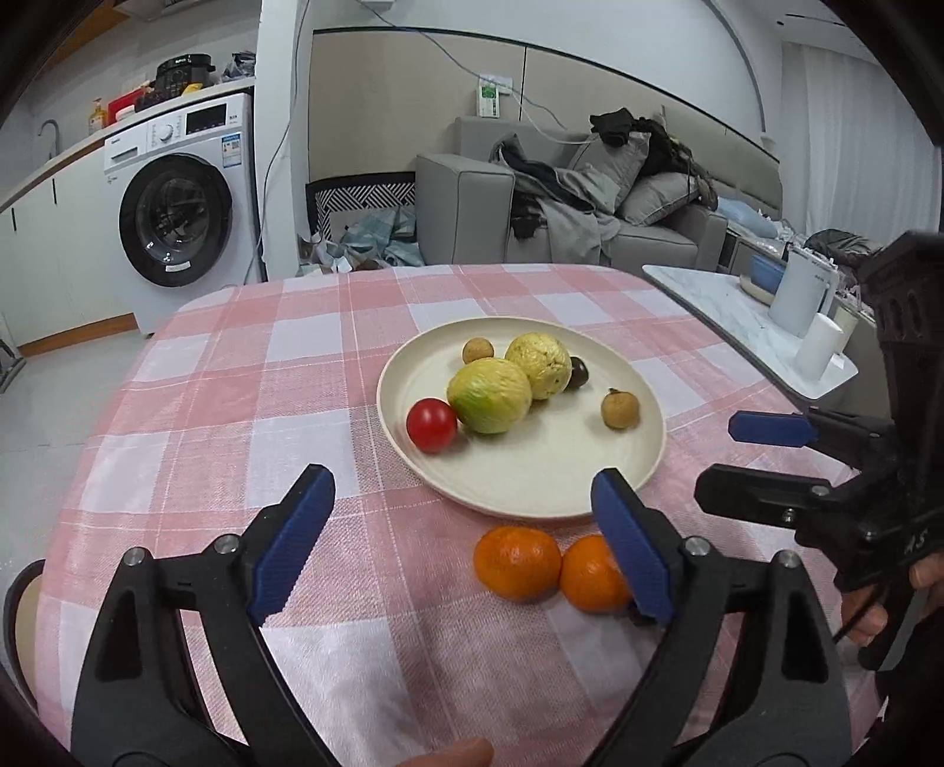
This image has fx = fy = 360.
In reality, the red tomato is 29 mm wide.
Between the pink checked cloth and the washing machine, the one lying at greater depth is the washing machine.
Seen from the camera, the red tomato lies at a depth of 205 mm.
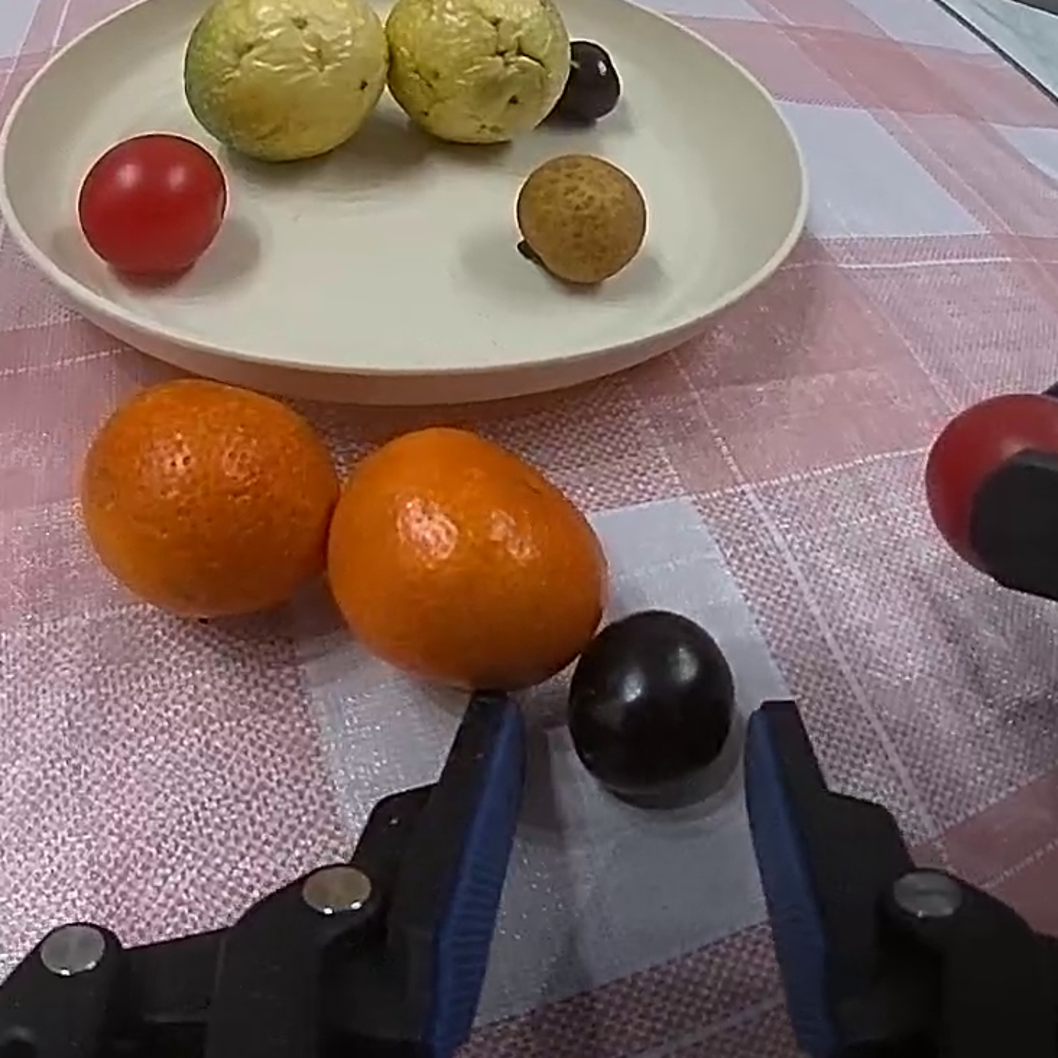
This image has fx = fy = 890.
In reality, the small dark fruit at pixel (652, 698) is 23 mm wide.
Between the small dark fruit at pixel (652, 698) and the red tomato at pixel (153, 197), the one lying at greater depth is the red tomato.
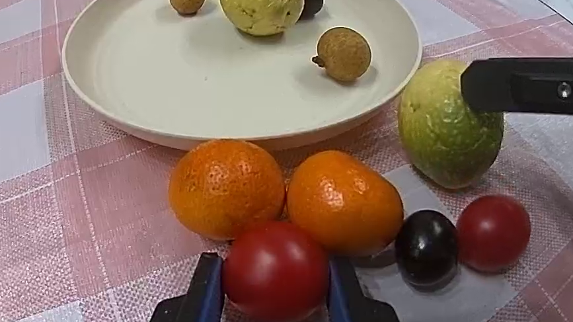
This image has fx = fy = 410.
Between the red tomato at pixel (276, 270) and the cream plate at pixel (177, 81), the one lying at greater depth is the cream plate.
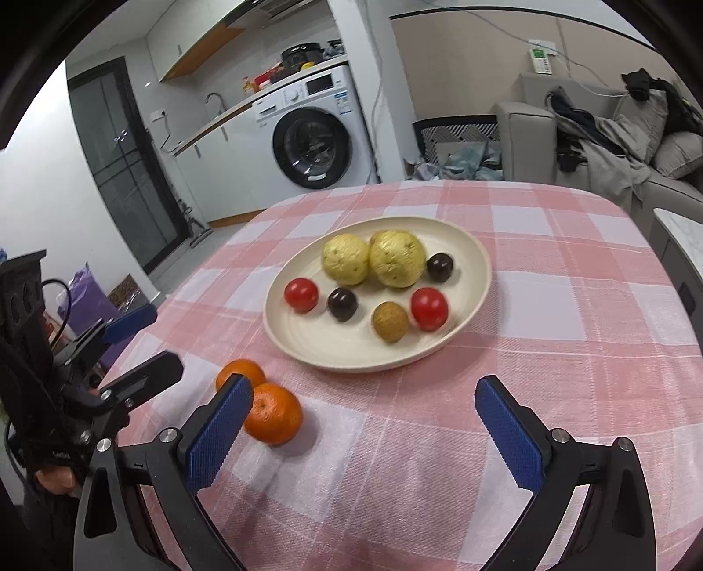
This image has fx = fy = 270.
Between the plate and the cloth at pixel (391, 476), the one lying at greater depth is the plate.
